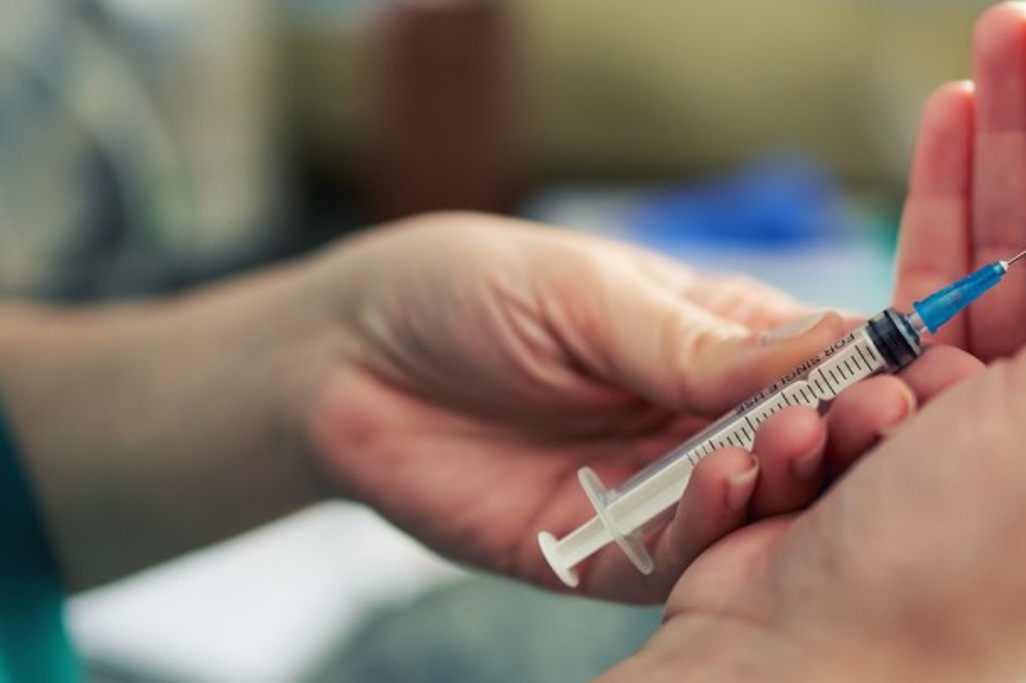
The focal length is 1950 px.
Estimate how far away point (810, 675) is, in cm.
32.7
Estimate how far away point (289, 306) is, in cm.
46.2
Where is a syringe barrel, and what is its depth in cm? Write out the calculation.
Location: (728, 434)
Endpoints: (547, 560), (910, 319)
Apparent size = √((910 - 547)² + (560 - 319)²) = 436 px
Real size ≈ 8.8 cm
Distance = focal length × real size / apparent size = 1950 × 8.8 / 436 = 39.4 cm
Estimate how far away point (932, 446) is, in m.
0.33
